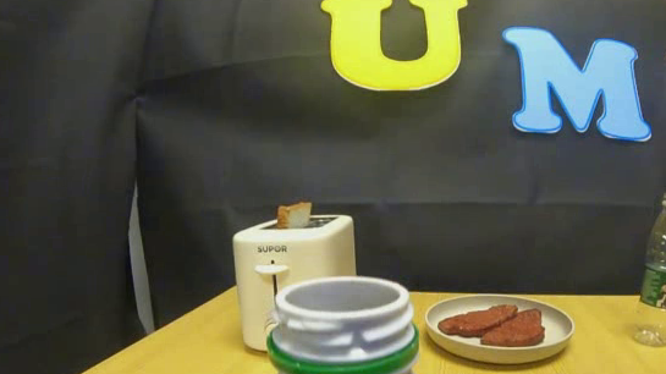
distance from camera to the toaster seen at (x=291, y=271)? Give it in m. Digits only. 0.415
The spot at pixel (x=302, y=348) and the spot at pixel (x=119, y=80): which one is nearer to the camera? spot at pixel (x=302, y=348)
depth of the spot at pixel (x=337, y=194)
Give it in m. Digits only. 0.768
How far is the spot at pixel (x=456, y=61) from where the picture was taken? Give it in m. Digits only. 0.749
